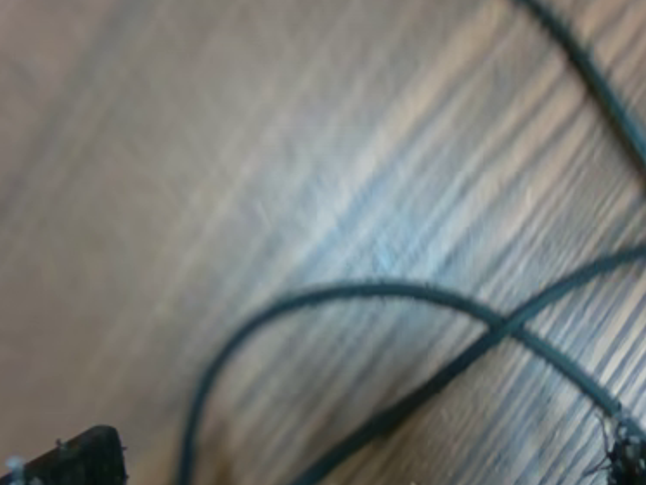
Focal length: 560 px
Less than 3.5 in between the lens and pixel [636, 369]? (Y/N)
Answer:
N.
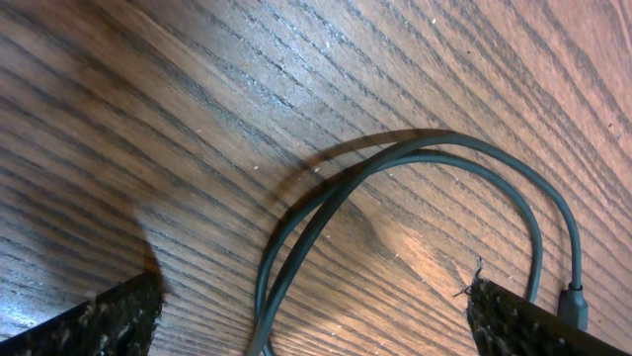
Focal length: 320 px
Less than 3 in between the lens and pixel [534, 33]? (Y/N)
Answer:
N.
